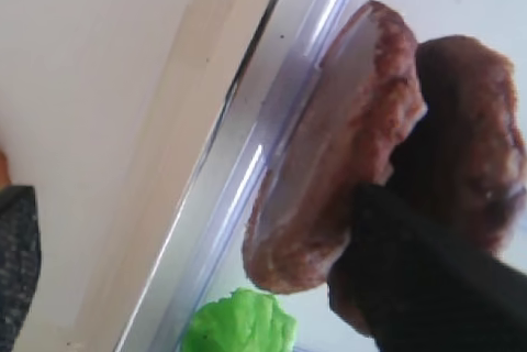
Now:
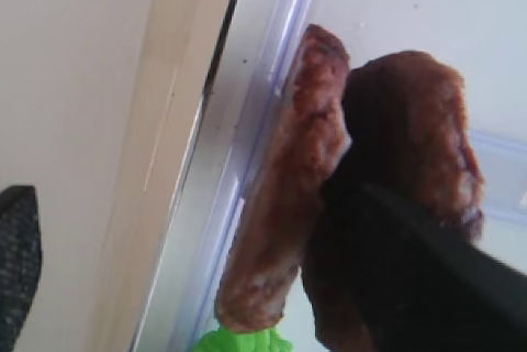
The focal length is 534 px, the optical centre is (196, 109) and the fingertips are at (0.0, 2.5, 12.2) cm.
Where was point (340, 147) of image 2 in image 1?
[417, 114]
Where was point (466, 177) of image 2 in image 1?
[514, 154]
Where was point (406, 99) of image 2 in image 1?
[457, 79]
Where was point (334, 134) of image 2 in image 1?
[413, 100]
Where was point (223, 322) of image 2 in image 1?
[265, 280]
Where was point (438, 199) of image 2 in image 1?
[487, 171]
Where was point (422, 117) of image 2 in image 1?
[473, 96]
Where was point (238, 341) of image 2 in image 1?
[237, 314]
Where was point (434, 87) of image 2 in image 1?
[485, 69]
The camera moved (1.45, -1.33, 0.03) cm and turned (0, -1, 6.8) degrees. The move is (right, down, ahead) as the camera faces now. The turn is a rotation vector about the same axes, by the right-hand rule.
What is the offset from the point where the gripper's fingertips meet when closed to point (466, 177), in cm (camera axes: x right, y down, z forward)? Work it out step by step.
Match in image 1: (514, 154)
Lens distortion: small
With the camera's turn undone = (514, 154) rotated by (0, 1, -6.8) degrees = (530, 116)
Shift in x = 530 − 466 = 64 px
Pixels from centre = 530 − 196 = 334 px
Depth = (focal length × move right − pixels from centre × move ahead) / shift = (534 × 1.45 − 334 × 0.03) / 64 = (774.3 − 10.02) / 64 = 764.28 / 64 = 11.9 cm
Right of the camera = (x − centre x) × depth / focal length = (466 − 196) × 11.9 / 534 = 6.0 cm
Down from the camera = (y − centre y) × depth / focal length = (177 − 109) × 11.9 / 534 = 1.5 cm
From the fingertips = (right, down, depth) − fingertips = (6.0, 1.5, 11.9) − (0.0, 2.5, 12.2) = (6.0, -1.0, -0.3) cm
Would the fingertips close on that exact spot? no
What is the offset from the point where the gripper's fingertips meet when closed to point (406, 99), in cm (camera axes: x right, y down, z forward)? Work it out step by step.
Match in image 1: (457, 79)
Lens distortion: small
With the camera's turn undone = (457, 79) rotated by (0, 1, -6.8) degrees = (463, 47)
Shift in x = 463 − 406 = 57 px
Pixels from centre = 463 − 196 = 267 px
Depth = (focal length × move right − pixels from centre × move ahead) / shift = (534 × 1.45 − 267 × 0.03) / 57 = (774.3 − 8.01) / 57 = 766.29 / 57 = 13.4 cm
Right of the camera = (x − centre x) × depth / focal length = (406 − 196) × 13.4 / 534 = 5.3 cm
Down from the camera = (y − centre y) × depth / focal length = (99 − 109) × 13.4 / 534 = -0.3 cm
From the fingertips = (right, down, depth) − fingertips = (5.3, -0.3, 13.4) − (0.0, 2.5, 12.2) = (5.3, -2.8, 1.2) cm
Would the fingertips close on that exact spot? no
